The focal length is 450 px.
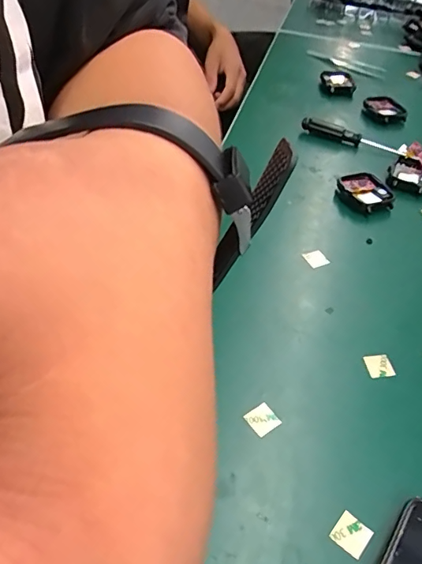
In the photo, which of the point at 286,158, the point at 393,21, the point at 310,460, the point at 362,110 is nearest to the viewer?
the point at 286,158

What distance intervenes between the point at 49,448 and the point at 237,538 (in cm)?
17.2

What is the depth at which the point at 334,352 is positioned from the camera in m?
0.266

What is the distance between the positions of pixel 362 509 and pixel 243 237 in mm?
156

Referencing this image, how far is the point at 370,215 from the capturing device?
365 millimetres

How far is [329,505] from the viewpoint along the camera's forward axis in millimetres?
202

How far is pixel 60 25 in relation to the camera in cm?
20.7

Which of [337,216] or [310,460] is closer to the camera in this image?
[310,460]

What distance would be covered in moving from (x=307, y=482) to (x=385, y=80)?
1.710 ft

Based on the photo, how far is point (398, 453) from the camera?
0.219 m

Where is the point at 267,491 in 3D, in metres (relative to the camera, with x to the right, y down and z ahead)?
(0.027, 0.101, 0.207)

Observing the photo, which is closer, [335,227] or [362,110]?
[335,227]

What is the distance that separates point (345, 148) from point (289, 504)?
35.5 cm

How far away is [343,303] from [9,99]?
220mm

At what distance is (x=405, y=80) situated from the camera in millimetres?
569

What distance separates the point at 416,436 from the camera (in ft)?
0.746

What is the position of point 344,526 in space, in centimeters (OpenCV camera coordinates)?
(6.2, 11.3, 19.5)

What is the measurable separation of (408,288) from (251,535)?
0.207 m

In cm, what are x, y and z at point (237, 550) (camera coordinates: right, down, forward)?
(1.2, 11.9, 18.7)

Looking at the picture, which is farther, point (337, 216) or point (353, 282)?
point (337, 216)

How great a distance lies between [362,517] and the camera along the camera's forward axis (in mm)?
198

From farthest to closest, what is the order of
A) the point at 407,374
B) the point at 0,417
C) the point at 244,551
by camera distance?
1. the point at 407,374
2. the point at 244,551
3. the point at 0,417

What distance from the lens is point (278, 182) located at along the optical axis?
11.8cm
